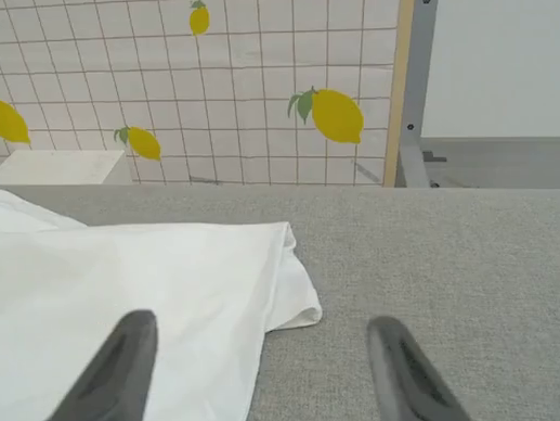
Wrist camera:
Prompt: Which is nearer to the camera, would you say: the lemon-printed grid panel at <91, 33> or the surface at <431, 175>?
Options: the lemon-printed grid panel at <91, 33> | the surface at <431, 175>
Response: the lemon-printed grid panel at <91, 33>

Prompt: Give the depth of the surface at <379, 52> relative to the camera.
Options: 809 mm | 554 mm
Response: 809 mm

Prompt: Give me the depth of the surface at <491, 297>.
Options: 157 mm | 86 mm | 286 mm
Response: 286 mm

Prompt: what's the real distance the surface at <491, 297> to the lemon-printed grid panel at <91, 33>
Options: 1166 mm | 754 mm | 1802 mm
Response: 754 mm

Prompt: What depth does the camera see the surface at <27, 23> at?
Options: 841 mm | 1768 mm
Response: 841 mm

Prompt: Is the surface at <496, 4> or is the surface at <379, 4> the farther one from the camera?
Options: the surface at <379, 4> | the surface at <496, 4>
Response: the surface at <496, 4>

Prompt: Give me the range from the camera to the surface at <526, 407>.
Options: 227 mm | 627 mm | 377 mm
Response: 227 mm

